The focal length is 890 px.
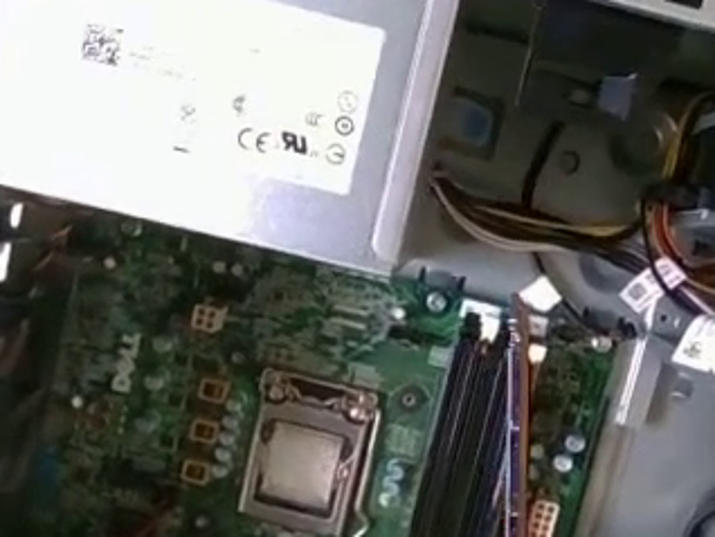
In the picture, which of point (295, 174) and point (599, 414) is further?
point (599, 414)

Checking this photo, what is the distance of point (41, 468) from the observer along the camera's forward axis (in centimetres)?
39.7

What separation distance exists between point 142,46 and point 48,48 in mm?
24

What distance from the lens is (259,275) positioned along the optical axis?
0.383 m

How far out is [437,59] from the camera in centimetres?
23.0

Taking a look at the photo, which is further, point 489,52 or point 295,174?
point 489,52

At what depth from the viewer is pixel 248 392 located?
1.263 feet

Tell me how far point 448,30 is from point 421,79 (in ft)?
0.046

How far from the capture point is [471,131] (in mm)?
378

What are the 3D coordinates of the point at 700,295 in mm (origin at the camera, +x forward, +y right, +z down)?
(344, 137, 10)

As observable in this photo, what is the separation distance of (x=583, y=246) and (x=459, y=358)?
70mm

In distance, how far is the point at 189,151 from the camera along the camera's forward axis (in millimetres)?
237

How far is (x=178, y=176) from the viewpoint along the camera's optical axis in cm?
23.8

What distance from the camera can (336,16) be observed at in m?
0.232

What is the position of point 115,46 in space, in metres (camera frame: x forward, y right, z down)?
(0.238, -0.061, -0.056)

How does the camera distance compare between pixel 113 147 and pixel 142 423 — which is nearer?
pixel 113 147

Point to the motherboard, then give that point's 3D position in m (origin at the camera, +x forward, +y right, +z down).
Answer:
(158, 401), at (0.390, -0.085, 0.058)

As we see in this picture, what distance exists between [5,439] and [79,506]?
0.089 metres
